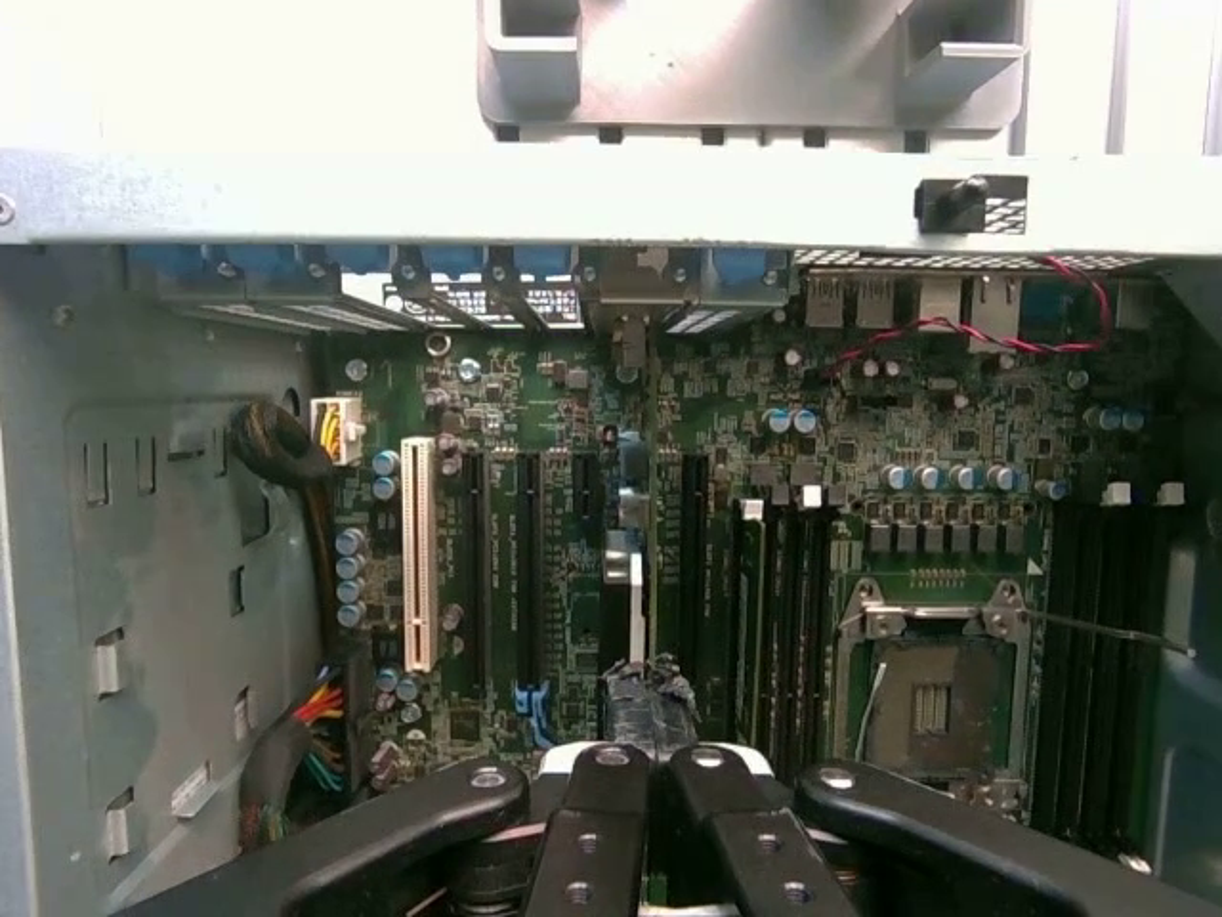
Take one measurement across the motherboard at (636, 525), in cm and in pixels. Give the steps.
True size: about 29.3 cm
Endpoints: (335, 505), (1099, 558)
Apparent size = sqrt((1099 - 335)^2 + (558 - 505)^2) = 766 px
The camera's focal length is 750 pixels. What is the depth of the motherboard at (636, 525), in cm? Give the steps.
Distance from the camera = focal length * true size / apparent size = 750 * 29.3 / 766 = 28.7 cm
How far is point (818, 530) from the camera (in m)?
0.28
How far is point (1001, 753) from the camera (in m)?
0.30
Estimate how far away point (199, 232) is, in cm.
12.8
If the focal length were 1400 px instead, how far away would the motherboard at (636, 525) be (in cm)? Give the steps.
Distance from the camera = focal length * true size / apparent size = 1400 * 29.3 / 766 = 53.6 cm
